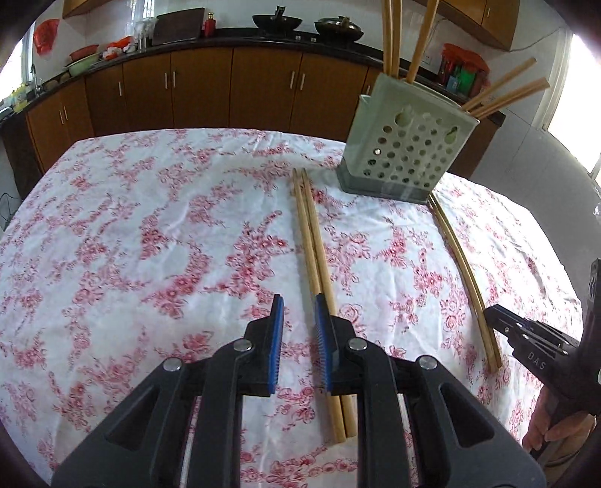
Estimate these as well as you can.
The distance of the flowered tablecloth @ (150, 244) from the pale green perforated utensil holder @ (405, 149) is about 0.267 m.
Measured from the camera, pixel (270, 283) is 0.170 m away.
Between pixel (345, 194) and the pale green perforated utensil holder @ (405, 149), the one lying at greater depth is pixel (345, 194).
Pixel (468, 259) and pixel (308, 276) sit about 0.211 m from each other.
The flowered tablecloth @ (150, 244) lies at roughly 0.170 m from the camera.
